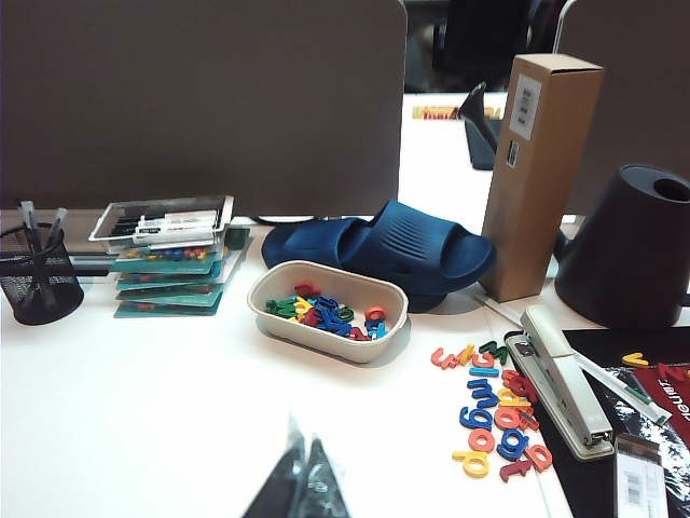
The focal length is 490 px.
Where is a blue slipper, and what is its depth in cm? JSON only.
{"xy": [411, 248], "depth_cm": 59.4}
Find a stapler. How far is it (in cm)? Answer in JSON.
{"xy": [540, 350], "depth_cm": 51.2}
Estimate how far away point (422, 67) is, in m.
3.242
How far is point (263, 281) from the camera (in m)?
0.615
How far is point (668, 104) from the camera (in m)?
0.662
